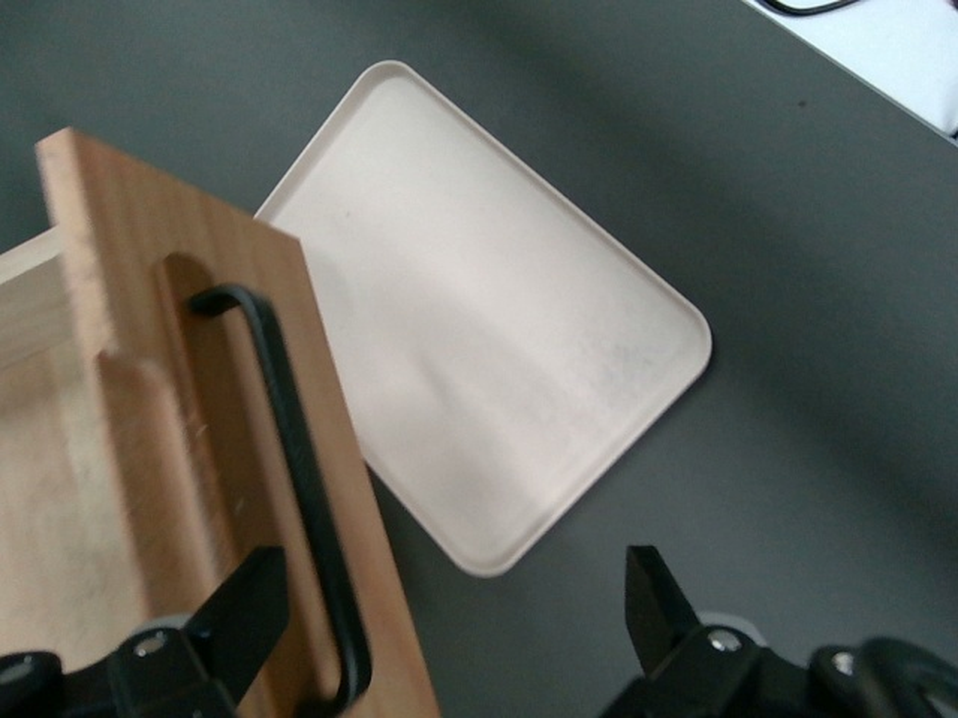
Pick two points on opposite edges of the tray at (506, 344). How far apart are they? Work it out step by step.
Physical size ≈ 37.9 cm
Edges: (291, 167), (607, 465)
Size in pixels = √((607 − 291)² + (465 − 167)²) = 434 px
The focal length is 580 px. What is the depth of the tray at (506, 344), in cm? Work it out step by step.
Distance from the camera = focal length × physical size ÷ size in pixels = 580 × 37.9 ÷ 434 = 50.6 cm
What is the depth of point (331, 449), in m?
0.249
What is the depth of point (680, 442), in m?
0.419
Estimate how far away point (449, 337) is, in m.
0.475
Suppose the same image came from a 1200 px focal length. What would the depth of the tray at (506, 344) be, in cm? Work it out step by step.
Distance from the camera = focal length × physical size ÷ size in pixels = 1200 × 37.9 ÷ 434 = 104.8 cm
